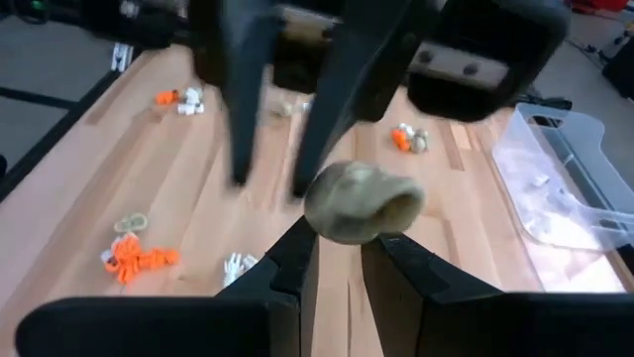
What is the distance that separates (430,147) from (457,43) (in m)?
0.388

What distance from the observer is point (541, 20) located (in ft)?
0.373

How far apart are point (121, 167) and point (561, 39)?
41.4 cm

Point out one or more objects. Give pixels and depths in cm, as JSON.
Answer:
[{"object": "tan-grey skull", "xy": [362, 202], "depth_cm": 8.0}]

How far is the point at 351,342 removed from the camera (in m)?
0.290

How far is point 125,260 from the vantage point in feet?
0.954

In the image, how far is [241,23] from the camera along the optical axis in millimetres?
89

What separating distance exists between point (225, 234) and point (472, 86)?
0.907ft

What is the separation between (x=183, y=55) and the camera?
558 millimetres

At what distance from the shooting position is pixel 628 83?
9.047ft

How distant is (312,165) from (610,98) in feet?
11.961

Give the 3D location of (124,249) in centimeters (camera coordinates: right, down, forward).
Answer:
(-17.4, 6.7, 29.2)

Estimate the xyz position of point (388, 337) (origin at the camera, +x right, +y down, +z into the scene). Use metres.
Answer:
(0.019, 0.040, 0.079)

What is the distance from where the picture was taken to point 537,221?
0.427m

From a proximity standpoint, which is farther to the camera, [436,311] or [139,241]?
[139,241]

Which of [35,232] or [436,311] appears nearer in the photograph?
[436,311]

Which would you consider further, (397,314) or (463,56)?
(463,56)

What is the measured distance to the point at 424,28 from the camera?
10.6cm
